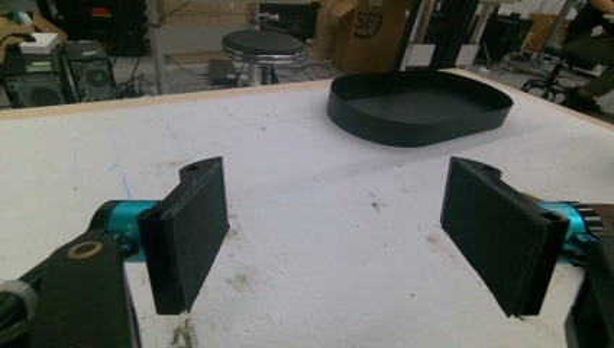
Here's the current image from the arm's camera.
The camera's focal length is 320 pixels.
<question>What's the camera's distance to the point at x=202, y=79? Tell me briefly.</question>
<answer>The camera is 211.0 cm from the point at x=202, y=79.</answer>
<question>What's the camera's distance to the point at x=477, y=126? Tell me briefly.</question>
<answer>The camera is 40.1 cm from the point at x=477, y=126.</answer>
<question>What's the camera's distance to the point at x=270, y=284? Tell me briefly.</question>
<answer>The camera is 18.8 cm from the point at x=270, y=284.</answer>
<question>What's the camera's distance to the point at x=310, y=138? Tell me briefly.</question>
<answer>The camera is 34.3 cm from the point at x=310, y=138.</answer>
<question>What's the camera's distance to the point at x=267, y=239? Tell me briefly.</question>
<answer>The camera is 21.6 cm from the point at x=267, y=239.</answer>
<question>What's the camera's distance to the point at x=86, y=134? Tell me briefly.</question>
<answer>The camera is 29.5 cm from the point at x=86, y=134.</answer>
